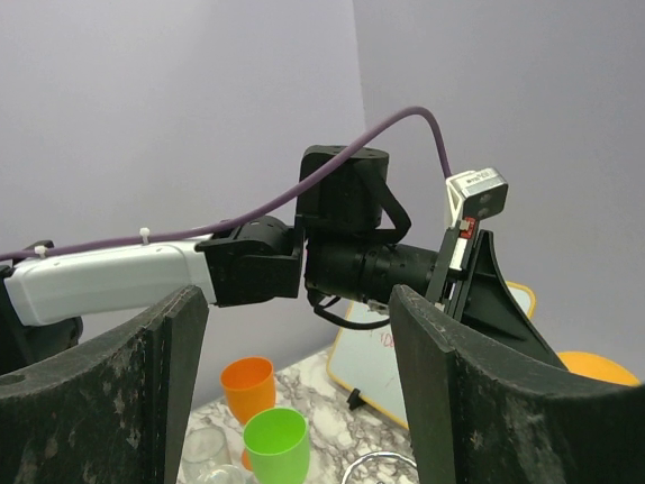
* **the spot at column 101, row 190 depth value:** 72.3cm
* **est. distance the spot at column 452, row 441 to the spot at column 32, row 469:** 6.9cm
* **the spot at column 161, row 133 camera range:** 75.9cm
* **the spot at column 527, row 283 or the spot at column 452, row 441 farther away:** the spot at column 527, row 283
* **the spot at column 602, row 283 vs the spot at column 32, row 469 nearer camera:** the spot at column 32, row 469
